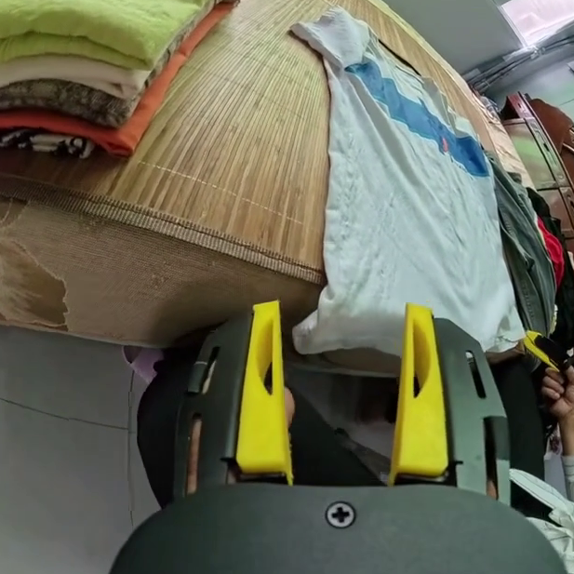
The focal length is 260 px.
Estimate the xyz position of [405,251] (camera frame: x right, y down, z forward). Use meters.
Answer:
(0.187, -0.060, 0.389)

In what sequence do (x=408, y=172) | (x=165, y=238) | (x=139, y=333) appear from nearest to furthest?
(x=165, y=238) < (x=139, y=333) < (x=408, y=172)

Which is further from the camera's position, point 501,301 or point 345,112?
point 501,301

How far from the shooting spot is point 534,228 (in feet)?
2.28

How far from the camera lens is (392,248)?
37.1 cm

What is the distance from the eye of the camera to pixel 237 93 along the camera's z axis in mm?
313

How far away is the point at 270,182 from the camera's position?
30.0 cm

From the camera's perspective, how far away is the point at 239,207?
0.888 feet

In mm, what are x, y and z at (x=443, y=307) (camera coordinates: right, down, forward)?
(273, 33, 402)

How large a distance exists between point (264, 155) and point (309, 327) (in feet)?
0.70

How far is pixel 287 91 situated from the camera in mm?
365

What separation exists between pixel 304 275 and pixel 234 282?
76 mm

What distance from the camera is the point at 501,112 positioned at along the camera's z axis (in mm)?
1775

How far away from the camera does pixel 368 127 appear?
43.2 cm

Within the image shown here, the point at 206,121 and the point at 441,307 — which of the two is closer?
the point at 206,121

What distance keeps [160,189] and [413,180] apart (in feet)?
1.57

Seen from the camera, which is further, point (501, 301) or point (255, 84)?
point (501, 301)

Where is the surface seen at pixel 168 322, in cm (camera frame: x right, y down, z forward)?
(-15.2, 4.2, 31.9)

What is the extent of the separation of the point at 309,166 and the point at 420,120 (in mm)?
554

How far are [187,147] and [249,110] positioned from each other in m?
0.12

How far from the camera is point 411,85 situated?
686 millimetres

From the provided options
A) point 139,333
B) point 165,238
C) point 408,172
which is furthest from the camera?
point 408,172

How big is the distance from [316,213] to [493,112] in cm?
289.1
